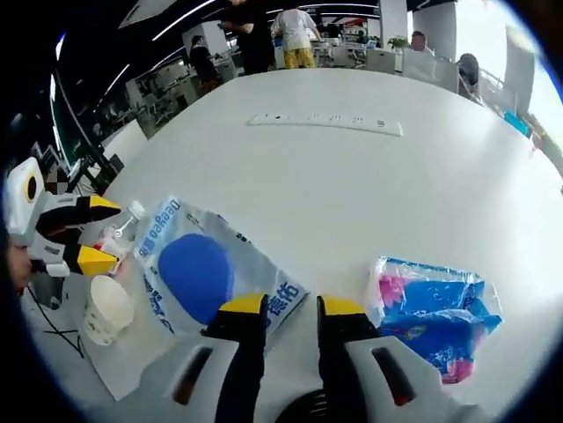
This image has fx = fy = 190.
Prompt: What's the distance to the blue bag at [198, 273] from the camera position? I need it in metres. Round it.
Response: 0.16

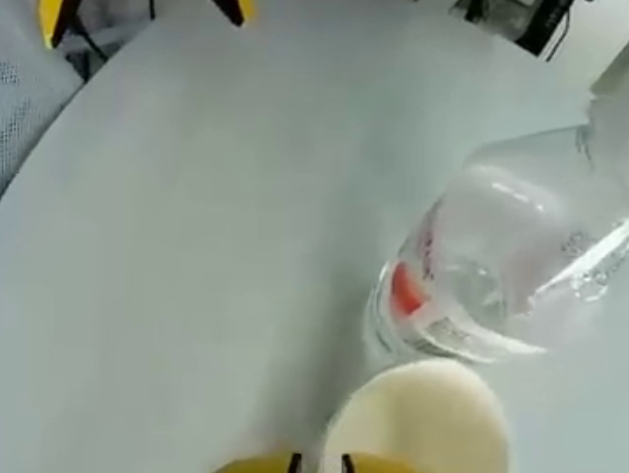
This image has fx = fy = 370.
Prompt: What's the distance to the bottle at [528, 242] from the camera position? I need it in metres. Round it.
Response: 0.07

